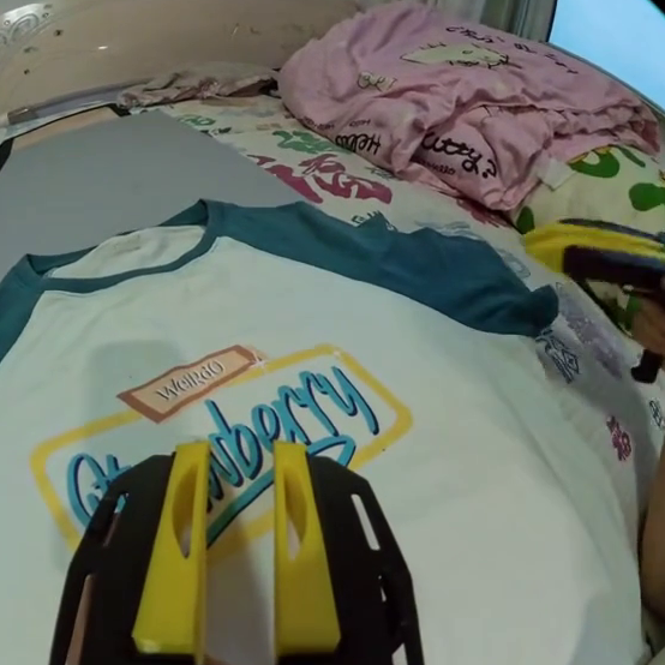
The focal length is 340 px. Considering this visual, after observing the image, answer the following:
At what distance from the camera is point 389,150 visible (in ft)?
1.89

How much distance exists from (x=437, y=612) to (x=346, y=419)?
0.391 ft

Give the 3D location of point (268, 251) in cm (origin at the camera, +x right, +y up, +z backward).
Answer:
(-5.3, 7.3, -29.8)

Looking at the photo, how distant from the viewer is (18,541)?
94 mm

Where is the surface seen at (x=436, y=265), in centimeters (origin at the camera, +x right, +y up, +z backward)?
(11.4, 7.5, -37.4)

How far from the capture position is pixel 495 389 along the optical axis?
252mm

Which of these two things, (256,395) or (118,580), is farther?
(256,395)

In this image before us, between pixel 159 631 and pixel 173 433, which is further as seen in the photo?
pixel 173 433

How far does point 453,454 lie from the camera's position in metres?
0.20

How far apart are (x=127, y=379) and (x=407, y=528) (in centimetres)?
18.5

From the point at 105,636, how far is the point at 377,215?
0.46 meters

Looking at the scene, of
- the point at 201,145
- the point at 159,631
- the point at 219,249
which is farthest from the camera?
the point at 201,145

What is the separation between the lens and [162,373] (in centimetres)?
18.7

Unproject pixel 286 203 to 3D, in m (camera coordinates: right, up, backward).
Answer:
(-0.047, 0.154, -0.397)

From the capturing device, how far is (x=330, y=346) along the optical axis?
23.5 centimetres

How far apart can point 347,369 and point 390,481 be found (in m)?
0.08

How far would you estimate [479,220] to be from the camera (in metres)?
0.56

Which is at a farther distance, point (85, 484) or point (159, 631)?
point (85, 484)

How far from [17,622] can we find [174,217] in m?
0.36

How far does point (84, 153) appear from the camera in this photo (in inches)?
20.38

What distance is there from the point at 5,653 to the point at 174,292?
25.8cm

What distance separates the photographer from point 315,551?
6.9cm

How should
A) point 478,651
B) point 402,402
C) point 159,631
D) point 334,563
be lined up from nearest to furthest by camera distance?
point 159,631 < point 334,563 < point 478,651 < point 402,402
